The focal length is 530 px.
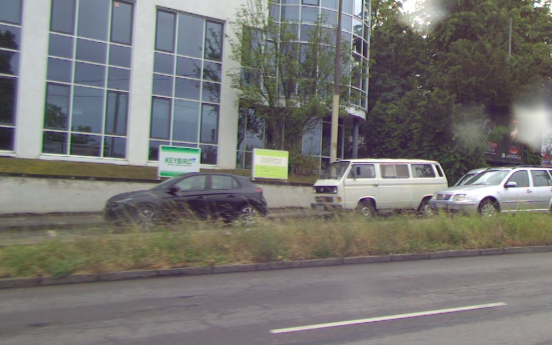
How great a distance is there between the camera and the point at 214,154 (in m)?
23.3

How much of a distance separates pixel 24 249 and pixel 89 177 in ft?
30.0

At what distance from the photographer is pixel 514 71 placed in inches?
942

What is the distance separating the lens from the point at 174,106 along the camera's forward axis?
75.4 ft

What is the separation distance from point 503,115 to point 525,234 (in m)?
16.4

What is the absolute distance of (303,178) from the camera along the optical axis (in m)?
21.0

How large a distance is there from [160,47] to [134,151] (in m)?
4.15

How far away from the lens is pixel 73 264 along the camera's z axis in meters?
8.38

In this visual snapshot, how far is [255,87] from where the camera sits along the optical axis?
854 inches

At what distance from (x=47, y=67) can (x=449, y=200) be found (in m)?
15.6

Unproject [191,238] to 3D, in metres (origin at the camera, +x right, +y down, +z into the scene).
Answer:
(-1.40, 1.08, 9.46)

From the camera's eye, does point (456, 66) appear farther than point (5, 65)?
Yes

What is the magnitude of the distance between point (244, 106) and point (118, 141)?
4931 mm

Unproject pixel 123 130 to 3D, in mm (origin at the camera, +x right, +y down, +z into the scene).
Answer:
(-5749, -1560, 21961)

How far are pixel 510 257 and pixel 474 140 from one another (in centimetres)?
1451

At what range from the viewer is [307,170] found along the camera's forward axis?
22.3 meters

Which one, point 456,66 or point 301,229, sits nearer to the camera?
point 301,229

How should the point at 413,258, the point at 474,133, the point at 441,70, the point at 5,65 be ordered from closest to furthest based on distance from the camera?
1. the point at 413,258
2. the point at 5,65
3. the point at 474,133
4. the point at 441,70

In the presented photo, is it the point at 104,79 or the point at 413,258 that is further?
the point at 104,79

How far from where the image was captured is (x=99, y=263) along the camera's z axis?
848 centimetres

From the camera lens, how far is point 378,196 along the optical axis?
16419 mm

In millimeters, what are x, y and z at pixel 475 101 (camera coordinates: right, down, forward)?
(9743, -3369, 24881)

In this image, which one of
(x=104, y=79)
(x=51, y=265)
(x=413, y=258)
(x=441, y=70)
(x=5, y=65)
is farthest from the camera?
(x=441, y=70)
